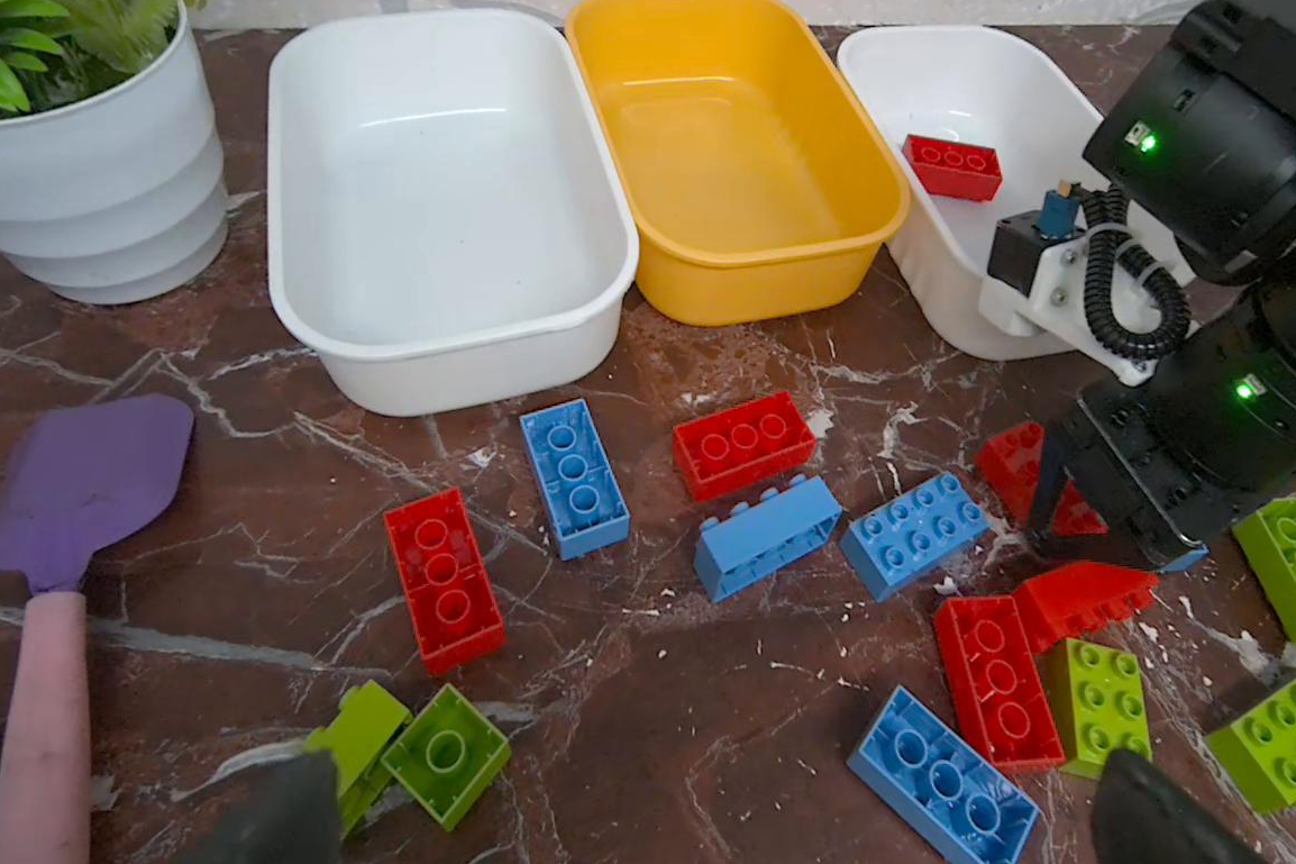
From this photo, how wide is the blue brick seen at (x=922, y=769) in m?
=> Approximately 0.039 m
How long is the red lego seen at (x=450, y=600), measured along its longest visible side in m?
=> Approximately 0.068 m
How far is the purple scoop seen at (x=99, y=460) from where the picture was taken in m?
=> Approximately 0.317 m
How far from the camera would you say the yellow tub seen at (x=757, y=164) is in m?
=> Approximately 0.520 m
